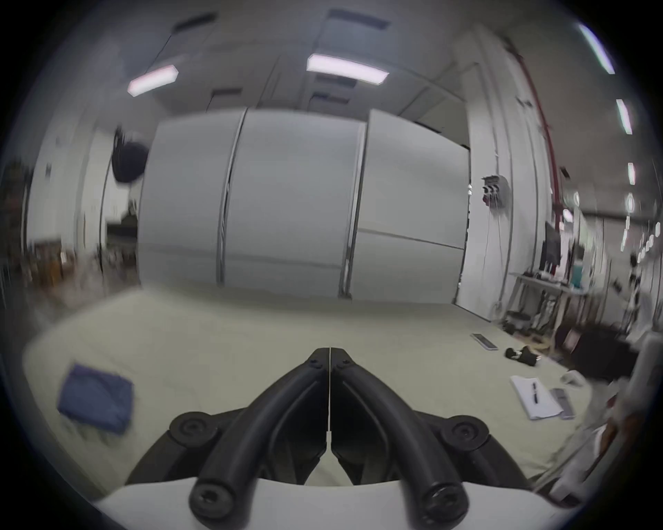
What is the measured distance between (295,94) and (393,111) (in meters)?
3.358

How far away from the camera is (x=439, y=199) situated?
5.186 feet

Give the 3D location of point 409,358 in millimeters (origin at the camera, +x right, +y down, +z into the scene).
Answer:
(259, 311, 579)

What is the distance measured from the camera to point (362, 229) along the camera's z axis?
1.516 m

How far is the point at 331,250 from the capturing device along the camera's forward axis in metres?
1.523

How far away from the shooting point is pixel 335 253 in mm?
1532

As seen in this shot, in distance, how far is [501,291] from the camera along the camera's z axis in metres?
1.726

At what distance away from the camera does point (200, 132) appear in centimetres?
117.1

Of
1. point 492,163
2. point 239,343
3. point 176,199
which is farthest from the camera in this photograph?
point 492,163

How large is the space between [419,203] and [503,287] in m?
1.479

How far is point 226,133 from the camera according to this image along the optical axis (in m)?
1.219

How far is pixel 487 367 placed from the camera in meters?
0.495

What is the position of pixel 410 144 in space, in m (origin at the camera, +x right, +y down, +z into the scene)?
(0.701, -1.086, 1.453)

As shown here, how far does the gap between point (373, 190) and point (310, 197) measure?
0.500m

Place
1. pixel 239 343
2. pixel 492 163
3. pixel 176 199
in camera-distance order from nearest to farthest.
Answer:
pixel 239 343 < pixel 176 199 < pixel 492 163

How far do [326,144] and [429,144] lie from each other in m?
0.984

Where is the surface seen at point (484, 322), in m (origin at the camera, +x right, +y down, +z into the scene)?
(0.930, 0.343, 0.931)

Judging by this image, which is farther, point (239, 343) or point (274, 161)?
point (274, 161)

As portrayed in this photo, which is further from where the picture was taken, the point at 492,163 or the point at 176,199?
the point at 492,163

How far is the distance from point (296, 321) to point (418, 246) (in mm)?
1298

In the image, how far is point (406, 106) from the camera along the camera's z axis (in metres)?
4.774

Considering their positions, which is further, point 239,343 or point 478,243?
point 478,243

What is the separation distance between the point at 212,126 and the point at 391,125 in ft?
5.076
